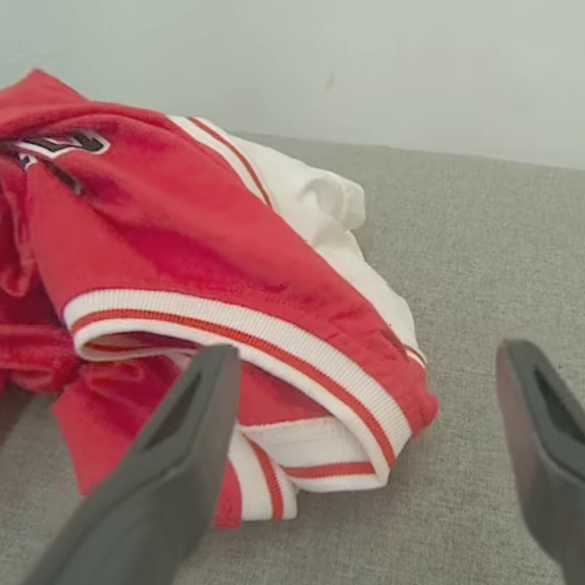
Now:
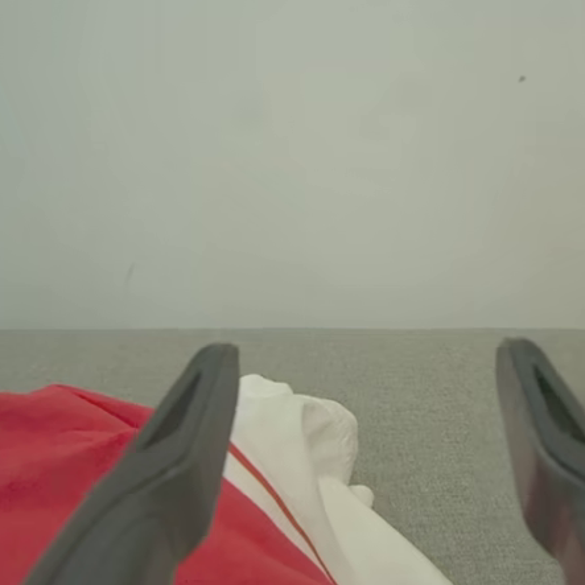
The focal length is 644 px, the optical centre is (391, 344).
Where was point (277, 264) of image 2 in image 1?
[488, 88]
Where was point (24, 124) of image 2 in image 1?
out of view
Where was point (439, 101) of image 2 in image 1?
out of view
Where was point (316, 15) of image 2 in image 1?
out of view
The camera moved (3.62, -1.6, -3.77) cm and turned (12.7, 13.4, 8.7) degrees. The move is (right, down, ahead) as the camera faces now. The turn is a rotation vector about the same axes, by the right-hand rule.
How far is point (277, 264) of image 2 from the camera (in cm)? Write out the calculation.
Same point in image 1: (488, 88)
Lens distortion: small
With the camera's turn undone = (488, 88) rotated by (-12.7, -13.4, -8.7) degrees = (308, 243)
Parallax in x = 308 − 277 = 31 px
Pixels from centre = 308 − 391 = -83 px
Depth = (focal length × move right − pixels from centre × move ahead) / parallax = (644 × 3.62 − (-83) × (-3.77)) / 31 = (2331.28 − 312.91) / 31 = 2018.37 / 31 = 65.1 cm
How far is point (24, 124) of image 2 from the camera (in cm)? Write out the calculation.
Same point in image 1: out of view, so can't triangulate
Estimated depth ≈ 58.3 cm
